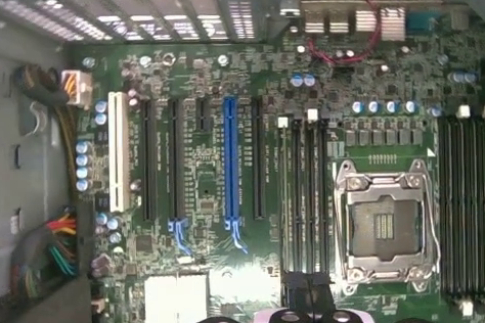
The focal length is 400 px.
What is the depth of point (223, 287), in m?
0.304
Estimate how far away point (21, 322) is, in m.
0.204
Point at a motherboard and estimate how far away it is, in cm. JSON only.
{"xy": [241, 166], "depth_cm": 30.7}
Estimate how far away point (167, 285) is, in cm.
29.4
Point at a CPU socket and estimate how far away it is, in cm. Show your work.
Pixel: (387, 242)
Opposite edges: (387, 173), (387, 281)
Size in pixels = 281 - 173 = 108 px
Real size ≈ 8.3 cm
Depth = focal length × real size / size in pixels = 400 × 8.3 / 108 = 30.7 cm
